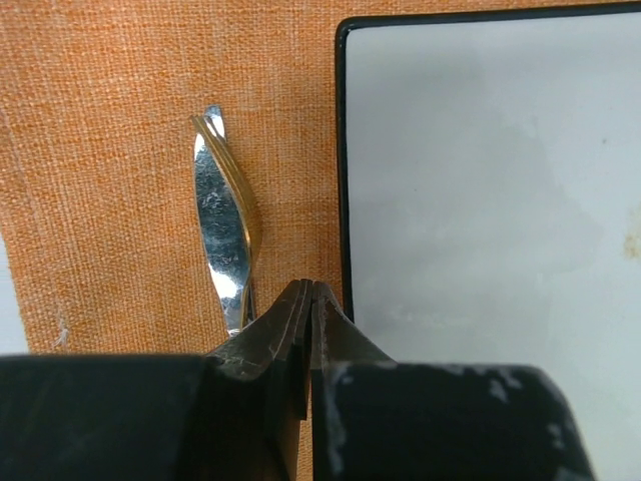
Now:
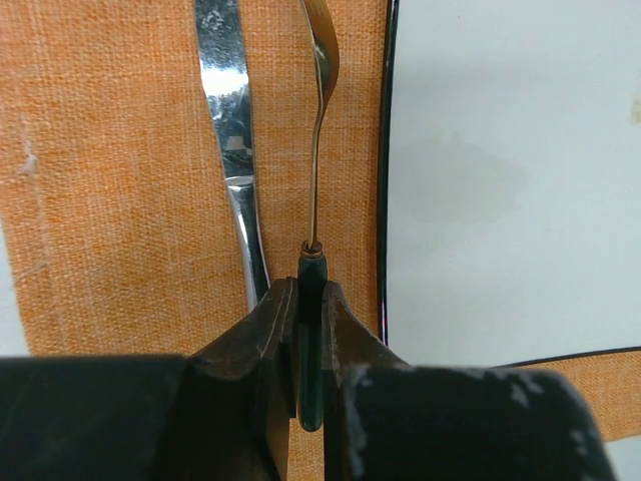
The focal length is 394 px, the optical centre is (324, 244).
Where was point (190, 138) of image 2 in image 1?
[202, 294]
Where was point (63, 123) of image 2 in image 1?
[90, 298]
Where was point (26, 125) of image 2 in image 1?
[59, 306]
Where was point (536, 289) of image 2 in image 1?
hidden
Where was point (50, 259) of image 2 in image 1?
hidden
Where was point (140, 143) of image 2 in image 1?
[157, 304]
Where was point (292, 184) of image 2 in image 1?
hidden
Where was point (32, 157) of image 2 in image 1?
[65, 330]
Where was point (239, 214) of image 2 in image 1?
hidden
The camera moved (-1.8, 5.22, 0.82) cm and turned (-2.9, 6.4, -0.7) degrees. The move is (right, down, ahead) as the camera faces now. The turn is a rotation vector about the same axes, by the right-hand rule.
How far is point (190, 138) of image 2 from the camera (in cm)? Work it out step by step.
Same point in image 1: (202, 294)
Lens distortion: small
Without the rotation = (202, 294) rotated by (2.9, -6.4, 0.7) degrees = (152, 274)
Shift in y = 274 - 138 = 136 px
Pixels from centre = 274 - 244 = 30 px
Depth = (focal length * move down - pixels from centre * move ahead) / shift = (394 * 5.22 - 30 * 0.82) / 136 = (2056.68 - 24.6) / 136 = 2032.08 / 136 = 14.9 cm
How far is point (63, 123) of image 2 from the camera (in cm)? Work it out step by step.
Same point in image 1: (90, 298)
Lens distortion: small
Without the rotation = (90, 298) rotated by (2.9, -6.4, 0.7) degrees = (27, 278)
Shift in y = 278 - 123 = 155 px
Pixels from centre = 278 - 244 = 34 px
Depth = (focal length * move down - pixels from centre * move ahead) / shift = (394 * 5.22 - 34 * 0.82) / 155 = (2056.68 - 27.88) / 155 = 2028.8 / 155 = 13.1 cm
